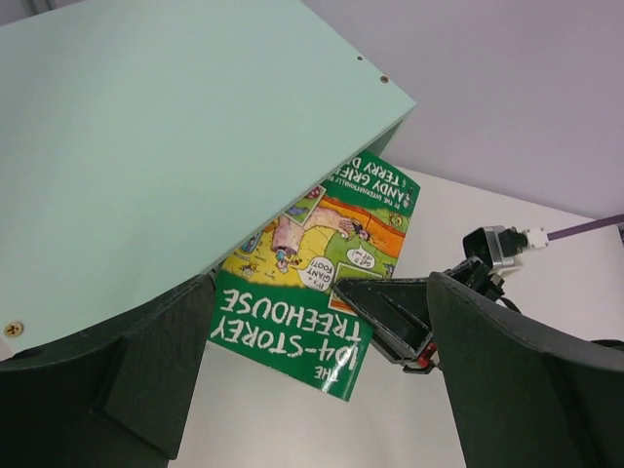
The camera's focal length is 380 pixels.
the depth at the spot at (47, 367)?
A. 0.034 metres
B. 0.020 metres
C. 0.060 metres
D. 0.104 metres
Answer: C
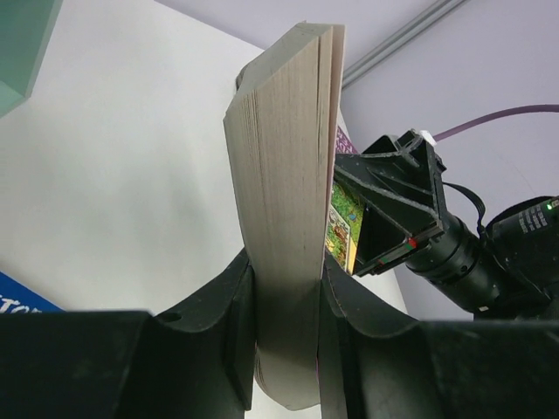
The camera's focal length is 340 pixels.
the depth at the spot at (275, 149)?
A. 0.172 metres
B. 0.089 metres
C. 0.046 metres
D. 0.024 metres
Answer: B
